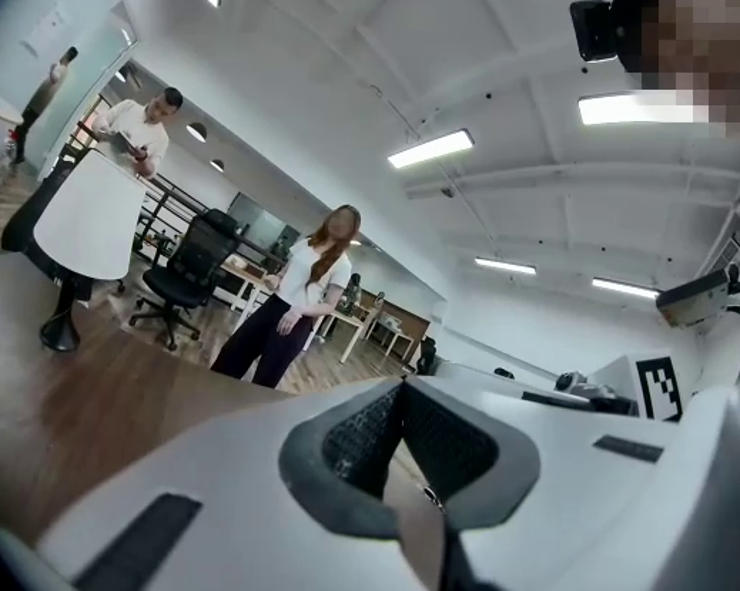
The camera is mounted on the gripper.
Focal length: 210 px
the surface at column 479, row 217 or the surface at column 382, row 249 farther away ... surface at column 382, row 249
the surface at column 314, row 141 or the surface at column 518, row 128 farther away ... surface at column 314, row 141
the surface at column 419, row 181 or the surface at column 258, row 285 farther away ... surface at column 419, row 181
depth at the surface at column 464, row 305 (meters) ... 5.05
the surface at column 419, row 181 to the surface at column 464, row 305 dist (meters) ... 3.17
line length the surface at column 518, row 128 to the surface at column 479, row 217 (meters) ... 1.88
